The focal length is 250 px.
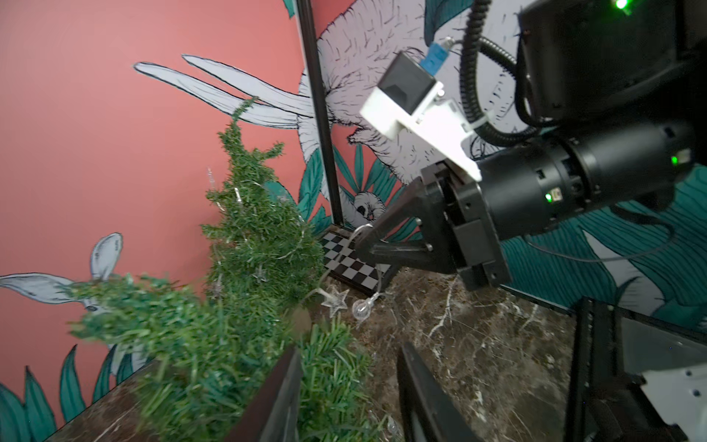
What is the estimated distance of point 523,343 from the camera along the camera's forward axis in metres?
0.484

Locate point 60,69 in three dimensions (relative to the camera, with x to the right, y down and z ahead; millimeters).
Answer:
(-478, -227, 412)

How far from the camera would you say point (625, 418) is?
0.883 ft

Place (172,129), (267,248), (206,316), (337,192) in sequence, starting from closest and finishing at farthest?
1. (206,316)
2. (267,248)
3. (172,129)
4. (337,192)

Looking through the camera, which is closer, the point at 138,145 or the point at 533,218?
the point at 533,218

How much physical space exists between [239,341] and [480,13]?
227 mm

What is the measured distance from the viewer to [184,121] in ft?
1.833

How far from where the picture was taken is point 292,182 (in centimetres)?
81.3

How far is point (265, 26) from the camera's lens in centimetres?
64.1

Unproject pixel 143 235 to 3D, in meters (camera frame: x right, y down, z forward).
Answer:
(-0.445, 0.044, 0.542)

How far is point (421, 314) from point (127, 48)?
78.3cm

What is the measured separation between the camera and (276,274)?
0.448 meters

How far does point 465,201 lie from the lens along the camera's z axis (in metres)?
0.141

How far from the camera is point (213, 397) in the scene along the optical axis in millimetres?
147

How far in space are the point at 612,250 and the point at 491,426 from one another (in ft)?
1.273

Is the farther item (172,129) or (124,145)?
(172,129)

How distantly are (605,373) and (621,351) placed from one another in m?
0.061

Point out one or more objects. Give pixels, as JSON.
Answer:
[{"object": "bulb", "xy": [362, 308]}]
